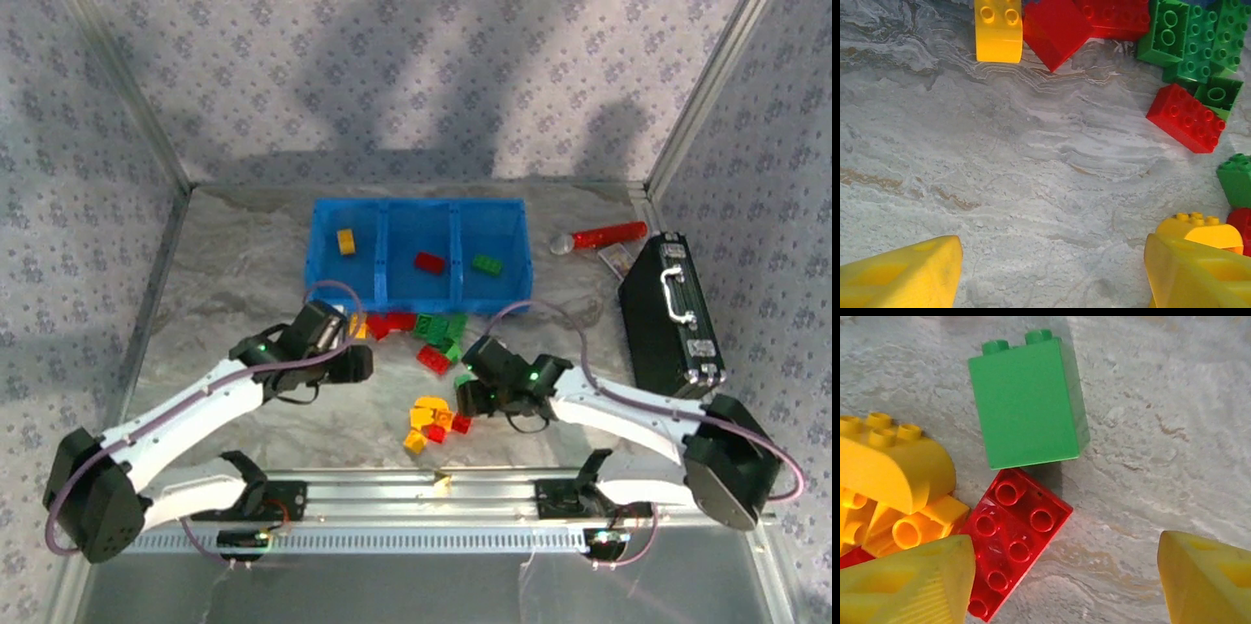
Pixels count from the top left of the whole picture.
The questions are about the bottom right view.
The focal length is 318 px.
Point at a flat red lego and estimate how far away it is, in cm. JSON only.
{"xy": [1009, 539], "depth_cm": 12.3}
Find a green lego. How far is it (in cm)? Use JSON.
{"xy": [1027, 401], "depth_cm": 10.2}
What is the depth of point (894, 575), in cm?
7.1
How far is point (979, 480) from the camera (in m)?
0.14
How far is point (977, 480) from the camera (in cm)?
14.5
